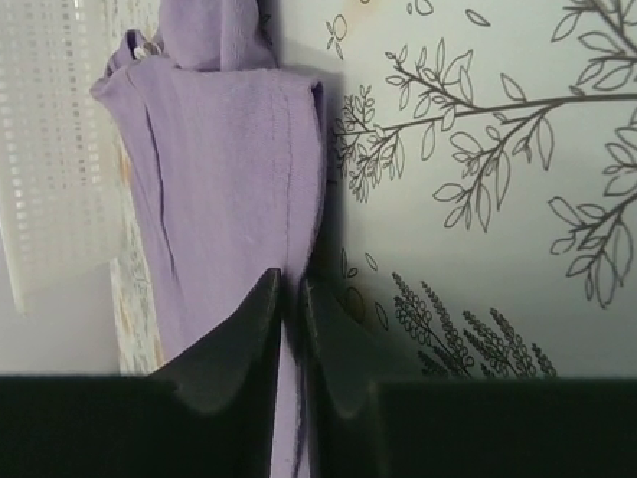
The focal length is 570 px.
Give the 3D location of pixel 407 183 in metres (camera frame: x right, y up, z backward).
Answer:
(0.017, 0.011, -0.111)

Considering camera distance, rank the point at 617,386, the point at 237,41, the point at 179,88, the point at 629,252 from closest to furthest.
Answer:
the point at 617,386, the point at 629,252, the point at 237,41, the point at 179,88

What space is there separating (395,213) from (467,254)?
2.2 centimetres

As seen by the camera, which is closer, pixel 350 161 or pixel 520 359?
pixel 520 359

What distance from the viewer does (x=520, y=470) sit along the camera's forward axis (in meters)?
0.032

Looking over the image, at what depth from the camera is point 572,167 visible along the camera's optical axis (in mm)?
76

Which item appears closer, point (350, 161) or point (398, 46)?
point (398, 46)

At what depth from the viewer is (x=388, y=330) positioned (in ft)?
0.413

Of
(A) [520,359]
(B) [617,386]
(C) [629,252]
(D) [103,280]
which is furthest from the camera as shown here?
(D) [103,280]

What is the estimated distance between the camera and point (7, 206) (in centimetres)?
46.6

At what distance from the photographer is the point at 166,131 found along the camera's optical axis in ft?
0.833

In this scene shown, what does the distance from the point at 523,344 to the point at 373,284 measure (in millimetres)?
44

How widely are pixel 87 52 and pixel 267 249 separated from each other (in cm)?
40.3

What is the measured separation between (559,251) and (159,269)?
0.278 m

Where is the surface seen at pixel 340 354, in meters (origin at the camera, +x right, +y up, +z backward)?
(0.003, -0.018, -0.091)

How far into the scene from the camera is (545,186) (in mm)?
80

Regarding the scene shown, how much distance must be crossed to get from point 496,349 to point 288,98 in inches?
2.90

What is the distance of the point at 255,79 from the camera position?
145mm

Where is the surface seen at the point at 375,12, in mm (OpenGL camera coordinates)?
(11, 45, -111)

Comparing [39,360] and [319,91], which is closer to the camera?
[319,91]

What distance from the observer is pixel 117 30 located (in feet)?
1.399

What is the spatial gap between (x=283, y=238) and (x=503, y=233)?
0.073m

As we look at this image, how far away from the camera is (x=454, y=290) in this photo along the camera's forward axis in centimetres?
10.3
